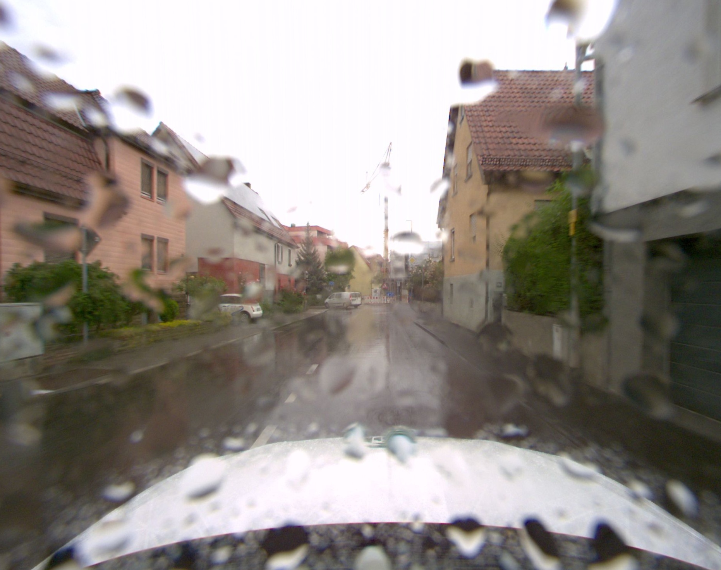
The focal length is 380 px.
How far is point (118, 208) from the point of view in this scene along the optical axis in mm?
12959

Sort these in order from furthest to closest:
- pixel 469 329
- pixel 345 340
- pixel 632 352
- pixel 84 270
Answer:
pixel 345 340, pixel 469 329, pixel 84 270, pixel 632 352

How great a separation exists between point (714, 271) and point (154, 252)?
54.0 ft

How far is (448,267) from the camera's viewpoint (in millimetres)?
18399

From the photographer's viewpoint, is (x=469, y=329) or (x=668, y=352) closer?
(x=668, y=352)

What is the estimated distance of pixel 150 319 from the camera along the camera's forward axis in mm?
15113

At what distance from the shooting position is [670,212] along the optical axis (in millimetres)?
4289

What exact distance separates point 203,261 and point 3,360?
17360mm

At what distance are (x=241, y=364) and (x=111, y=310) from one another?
15.4 m

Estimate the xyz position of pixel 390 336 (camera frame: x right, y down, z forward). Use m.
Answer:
(4.15, 6.94, 50.55)

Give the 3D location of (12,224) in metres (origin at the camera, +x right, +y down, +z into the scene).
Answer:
(-8.45, -1.43, 9.55)

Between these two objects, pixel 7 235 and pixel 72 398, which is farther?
pixel 7 235

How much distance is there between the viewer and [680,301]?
456cm

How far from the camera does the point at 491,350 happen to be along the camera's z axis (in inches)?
365

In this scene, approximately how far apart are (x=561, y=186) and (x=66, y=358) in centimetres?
1075

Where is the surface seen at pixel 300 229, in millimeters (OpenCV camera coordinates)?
(-10199, -9286, 65175)

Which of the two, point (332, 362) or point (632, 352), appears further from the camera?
point (332, 362)

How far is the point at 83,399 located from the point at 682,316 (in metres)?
11.0

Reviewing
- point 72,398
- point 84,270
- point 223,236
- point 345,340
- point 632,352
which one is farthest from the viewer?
point 345,340

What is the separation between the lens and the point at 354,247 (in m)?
77.9

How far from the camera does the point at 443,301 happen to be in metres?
19.2

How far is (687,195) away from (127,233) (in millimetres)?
15249

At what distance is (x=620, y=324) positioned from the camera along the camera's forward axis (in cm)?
516
